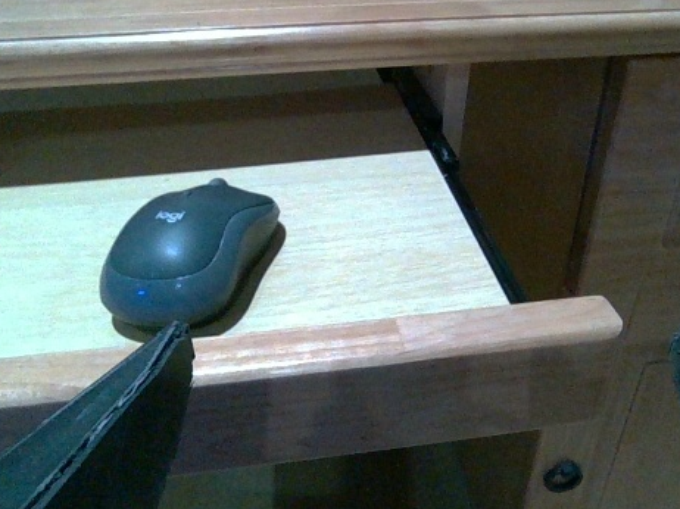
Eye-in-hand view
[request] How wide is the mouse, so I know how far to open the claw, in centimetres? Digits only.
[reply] 5
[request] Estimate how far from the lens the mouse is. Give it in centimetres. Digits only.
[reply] 22
